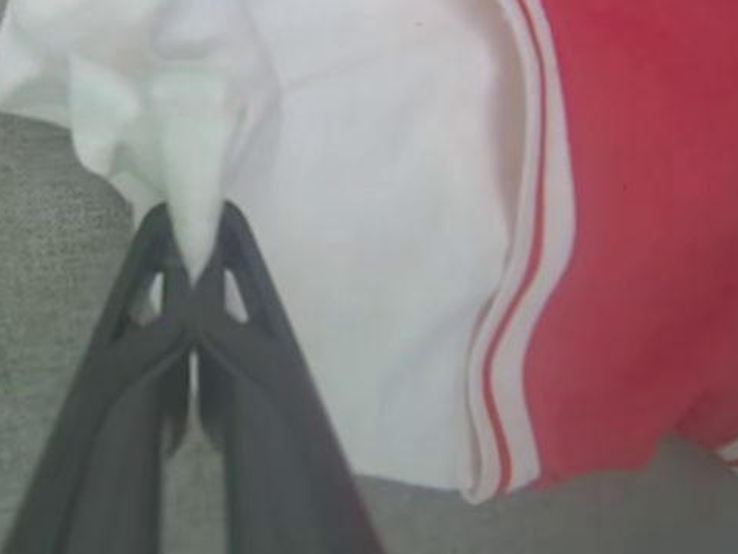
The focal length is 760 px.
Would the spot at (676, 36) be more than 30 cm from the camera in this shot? no
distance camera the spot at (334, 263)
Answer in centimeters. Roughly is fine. 14 cm
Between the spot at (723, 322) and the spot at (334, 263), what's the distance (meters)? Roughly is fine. 0.09 m
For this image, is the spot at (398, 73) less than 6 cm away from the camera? no
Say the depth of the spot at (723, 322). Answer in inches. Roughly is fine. 7 in
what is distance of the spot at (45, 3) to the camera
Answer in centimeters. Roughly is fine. 11 cm
